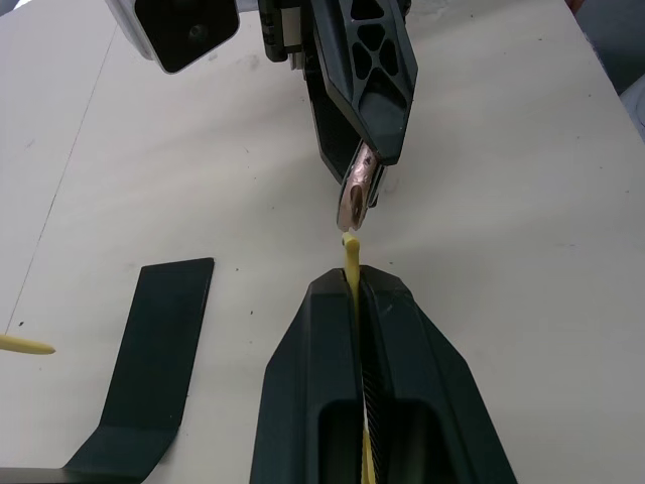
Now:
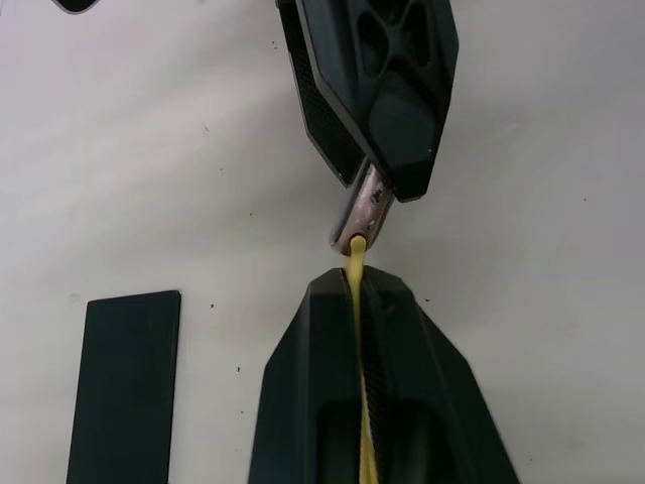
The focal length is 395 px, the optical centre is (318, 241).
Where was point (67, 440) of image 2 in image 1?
[110, 368]
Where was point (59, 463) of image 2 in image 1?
[103, 385]
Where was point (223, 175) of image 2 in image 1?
[256, 183]
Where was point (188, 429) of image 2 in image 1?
[208, 357]
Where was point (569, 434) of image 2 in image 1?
[471, 351]
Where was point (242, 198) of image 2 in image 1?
[268, 198]
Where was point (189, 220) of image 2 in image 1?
[227, 213]
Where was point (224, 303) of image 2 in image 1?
[245, 269]
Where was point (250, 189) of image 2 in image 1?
[274, 192]
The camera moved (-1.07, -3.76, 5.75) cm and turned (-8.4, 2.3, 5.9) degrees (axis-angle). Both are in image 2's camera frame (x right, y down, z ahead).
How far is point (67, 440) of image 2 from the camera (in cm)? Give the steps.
In image 1: (110, 368)
Lens distortion: small
With the camera's turn undone = (110, 368) rotated by (8.4, -2.3, -5.9) degrees = (109, 329)
Shift in y = 329 − 440 = -111 px
Pixels from centre = 329 − 241 = 88 px
Depth = (focal length × move down − pixels from centre × move ahead) ÷ shift = (395 × (-3.76) − 88 × 5.75) ÷ (-111) = (-1485.2 − 506) ÷ (-111) = -1991.2 ÷ (-111) = 17.9 cm
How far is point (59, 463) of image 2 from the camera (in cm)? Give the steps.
In image 1: (103, 385)
Lens distortion: small
With the camera's turn undone = (103, 385) rotated by (8.4, -2.3, -5.9) degrees = (105, 346)
Shift in y = 346 − 463 = -117 px
Pixels from centre = 346 − 241 = 105 px
Depth = (focal length × move down − pixels from centre × move ahead) ÷ shift = (395 × (-3.76) − 105 × 5.75) ÷ (-117) = (-1485.2 − 603.75) ÷ (-117) = -2088.95 ÷ (-117) = 17.9 cm
